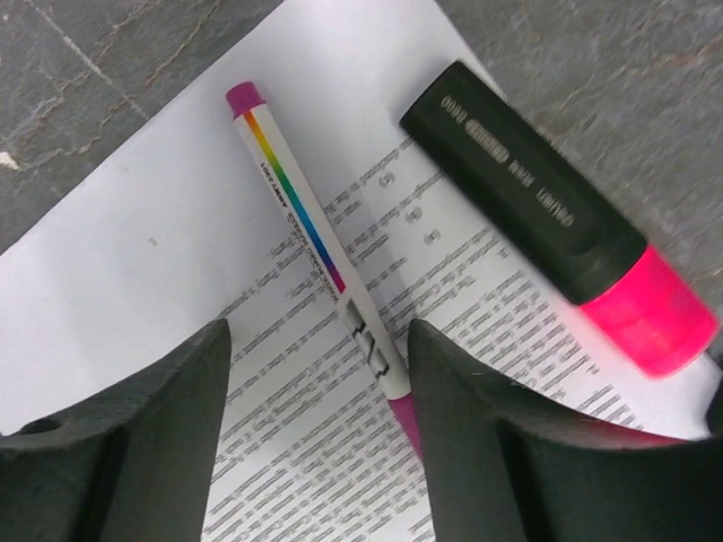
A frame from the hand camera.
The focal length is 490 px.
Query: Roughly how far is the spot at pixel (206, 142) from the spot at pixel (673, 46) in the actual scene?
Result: 13.8 cm
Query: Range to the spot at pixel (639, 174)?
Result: 15.3 cm
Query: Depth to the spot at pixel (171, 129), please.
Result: 13.6 cm
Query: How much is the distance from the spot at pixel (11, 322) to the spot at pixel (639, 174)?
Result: 19.8 cm
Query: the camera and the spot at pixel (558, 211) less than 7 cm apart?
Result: no
